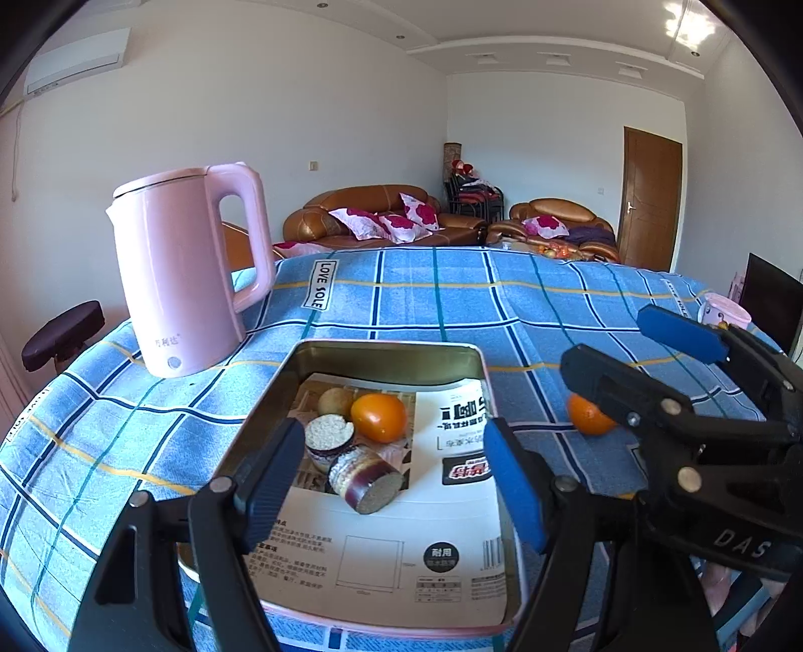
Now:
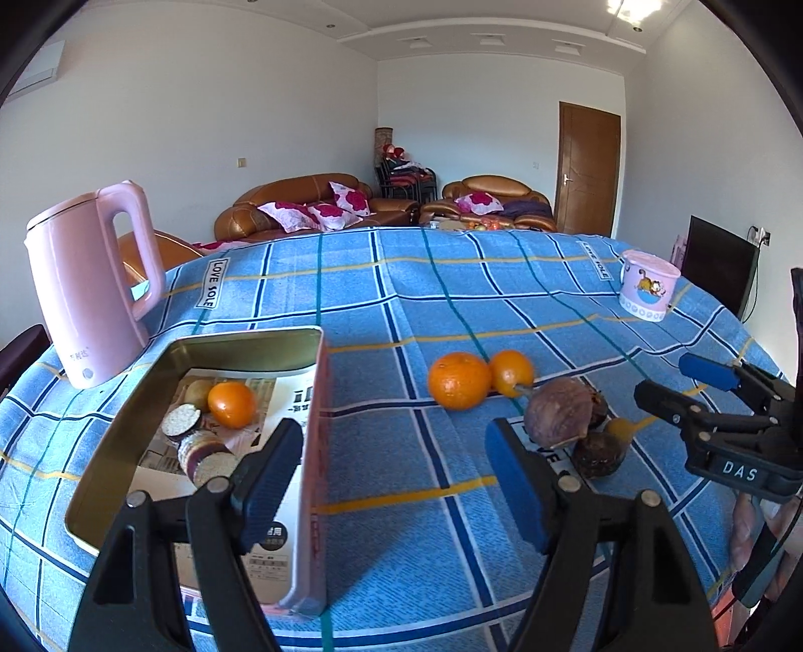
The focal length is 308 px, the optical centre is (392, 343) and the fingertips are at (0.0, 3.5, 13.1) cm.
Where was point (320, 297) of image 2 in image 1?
[442, 312]
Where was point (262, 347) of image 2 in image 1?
[405, 359]
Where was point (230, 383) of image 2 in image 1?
[376, 394]
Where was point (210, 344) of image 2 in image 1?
[347, 350]
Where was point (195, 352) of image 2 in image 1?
[324, 357]
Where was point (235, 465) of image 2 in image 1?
[399, 484]
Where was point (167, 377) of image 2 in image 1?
[292, 380]
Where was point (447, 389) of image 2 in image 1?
[590, 416]
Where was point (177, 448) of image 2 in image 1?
[325, 464]
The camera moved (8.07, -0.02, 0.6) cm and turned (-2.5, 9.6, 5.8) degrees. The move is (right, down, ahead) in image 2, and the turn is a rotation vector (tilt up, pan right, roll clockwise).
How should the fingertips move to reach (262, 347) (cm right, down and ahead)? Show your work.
Match in image 1: (405, 359)
Lens distortion: too large to triangulate
Estimated depth ≈ 24.2 cm
Right of the camera ≈ -10.9 cm
Down from the camera ≈ 0.3 cm
Offset = (right, down, depth) - fingertips = (-10.9, 0.3, 24.2) - (0.0, 3.5, 13.1) = (-10.9, -3.2, 11.1) cm
Between the fingers? no
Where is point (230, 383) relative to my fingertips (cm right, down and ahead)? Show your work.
Match in image 1: (376, 394)
Lens distortion: too large to triangulate
Estimated depth ≈ 20.2 cm
Right of the camera ≈ -11.9 cm
Down from the camera ≈ 3.0 cm
Offset = (right, down, depth) - fingertips = (-11.9, 3.0, 20.2) - (0.0, 3.5, 13.1) = (-11.9, -0.5, 7.1) cm
Between the fingers? no
